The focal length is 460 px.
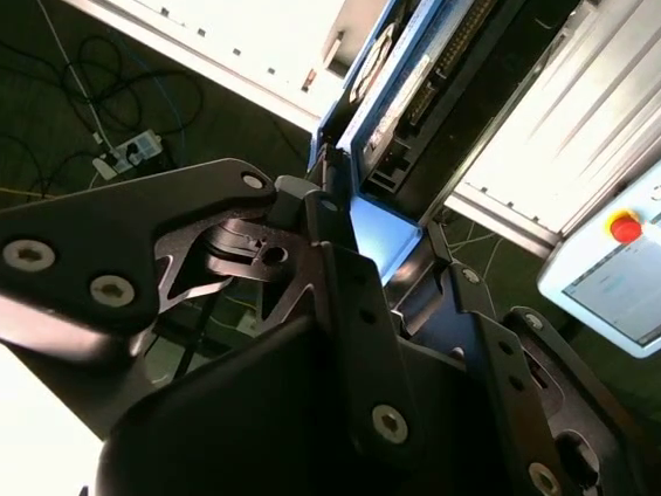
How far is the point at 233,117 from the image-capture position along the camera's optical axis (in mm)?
1343

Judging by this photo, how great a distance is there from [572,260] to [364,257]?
1.724 ft

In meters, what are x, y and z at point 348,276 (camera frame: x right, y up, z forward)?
(0.004, -0.006, 0.092)

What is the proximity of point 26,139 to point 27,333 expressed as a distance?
1.642m

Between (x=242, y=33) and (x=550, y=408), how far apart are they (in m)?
0.460

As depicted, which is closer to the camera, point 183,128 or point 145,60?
point 145,60

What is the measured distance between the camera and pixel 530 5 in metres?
0.115

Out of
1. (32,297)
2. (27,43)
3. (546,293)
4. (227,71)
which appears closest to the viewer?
(32,297)

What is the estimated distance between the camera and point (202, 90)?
1.307m

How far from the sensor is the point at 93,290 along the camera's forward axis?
6.8cm

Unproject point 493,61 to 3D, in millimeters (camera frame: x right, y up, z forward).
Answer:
(44, 50, 123)

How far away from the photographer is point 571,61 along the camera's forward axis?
1.504 feet

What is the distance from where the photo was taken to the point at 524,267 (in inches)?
63.18

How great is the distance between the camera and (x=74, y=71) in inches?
50.95

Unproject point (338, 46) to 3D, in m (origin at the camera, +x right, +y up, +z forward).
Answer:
(0.008, 0.199, 0.450)

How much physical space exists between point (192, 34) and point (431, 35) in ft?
1.332

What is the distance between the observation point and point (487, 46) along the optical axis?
122 mm

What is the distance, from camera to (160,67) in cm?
127.8

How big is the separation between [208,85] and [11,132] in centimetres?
64.4

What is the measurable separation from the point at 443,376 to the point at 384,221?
0.059 metres

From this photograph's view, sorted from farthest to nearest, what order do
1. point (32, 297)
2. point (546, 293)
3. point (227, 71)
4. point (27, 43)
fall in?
point (27, 43)
point (546, 293)
point (227, 71)
point (32, 297)

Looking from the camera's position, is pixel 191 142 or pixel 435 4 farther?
pixel 191 142

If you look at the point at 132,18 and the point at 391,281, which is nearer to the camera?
the point at 391,281
